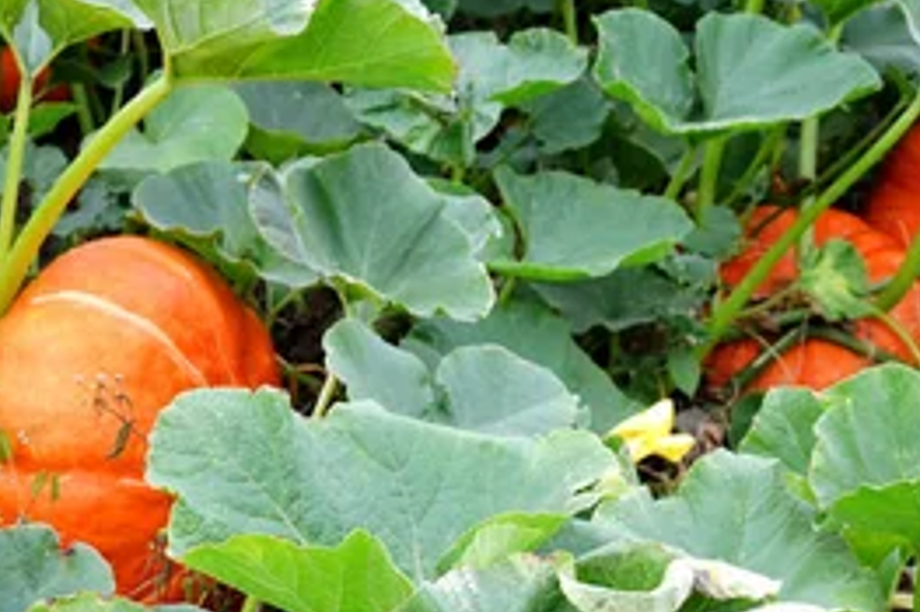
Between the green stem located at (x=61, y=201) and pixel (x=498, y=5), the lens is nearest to the green stem located at (x=61, y=201).
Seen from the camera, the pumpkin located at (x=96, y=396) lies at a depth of 294.8 cm.
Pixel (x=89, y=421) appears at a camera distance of 294.9 cm.
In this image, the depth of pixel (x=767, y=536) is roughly 242.7 cm.
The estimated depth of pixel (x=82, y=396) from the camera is 295.0 cm.
